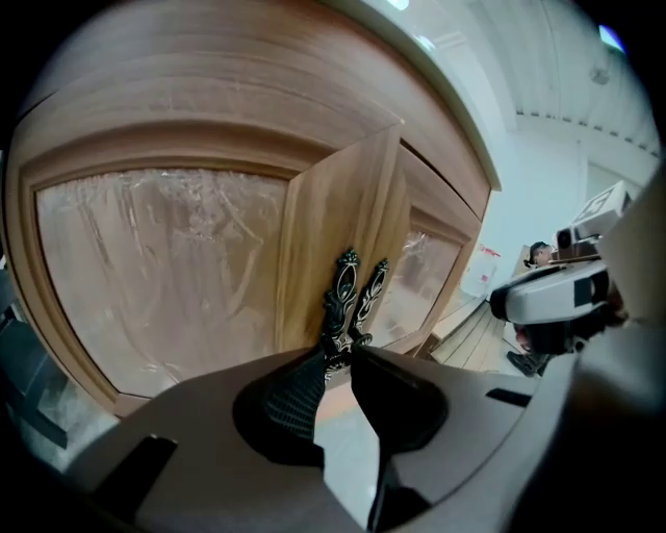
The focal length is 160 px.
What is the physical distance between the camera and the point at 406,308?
0.207 metres

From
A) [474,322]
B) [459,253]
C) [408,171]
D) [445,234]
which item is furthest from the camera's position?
[474,322]

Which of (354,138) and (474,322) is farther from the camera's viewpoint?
(474,322)

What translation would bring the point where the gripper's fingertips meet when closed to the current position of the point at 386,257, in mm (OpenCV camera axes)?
(33, -62, 11)

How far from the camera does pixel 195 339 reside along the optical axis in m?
0.086

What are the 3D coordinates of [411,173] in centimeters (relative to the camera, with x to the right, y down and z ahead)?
(5.9, -7.3, 10.3)

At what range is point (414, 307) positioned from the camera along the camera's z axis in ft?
0.727

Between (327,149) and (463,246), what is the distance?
0.270m

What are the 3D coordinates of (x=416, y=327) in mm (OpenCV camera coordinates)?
(157, 114, 269)

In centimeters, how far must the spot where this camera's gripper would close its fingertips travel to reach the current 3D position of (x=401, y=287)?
9.8

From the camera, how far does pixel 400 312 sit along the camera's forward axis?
0.665ft

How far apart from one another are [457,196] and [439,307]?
21.9cm

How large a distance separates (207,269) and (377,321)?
0.175m

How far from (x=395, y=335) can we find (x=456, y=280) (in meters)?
0.160

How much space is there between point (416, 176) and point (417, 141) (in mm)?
32

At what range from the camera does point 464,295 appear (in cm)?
130.3

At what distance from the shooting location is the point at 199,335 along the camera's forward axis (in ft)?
0.285

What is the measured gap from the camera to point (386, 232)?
0.112 meters

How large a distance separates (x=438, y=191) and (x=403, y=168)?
55 millimetres

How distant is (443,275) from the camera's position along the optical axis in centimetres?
22.8

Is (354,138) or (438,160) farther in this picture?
(438,160)

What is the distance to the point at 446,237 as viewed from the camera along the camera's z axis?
6.95 inches

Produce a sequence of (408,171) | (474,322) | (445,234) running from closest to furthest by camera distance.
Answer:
(408,171)
(445,234)
(474,322)

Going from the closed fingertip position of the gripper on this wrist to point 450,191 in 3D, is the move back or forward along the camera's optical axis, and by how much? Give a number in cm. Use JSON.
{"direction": "forward", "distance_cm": 2.6}

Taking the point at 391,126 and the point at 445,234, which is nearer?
the point at 391,126

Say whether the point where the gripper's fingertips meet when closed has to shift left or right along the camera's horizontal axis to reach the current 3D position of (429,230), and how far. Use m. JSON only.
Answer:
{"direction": "right", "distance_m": 0.090}

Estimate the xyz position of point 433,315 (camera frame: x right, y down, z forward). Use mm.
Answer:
(201, 97, 281)
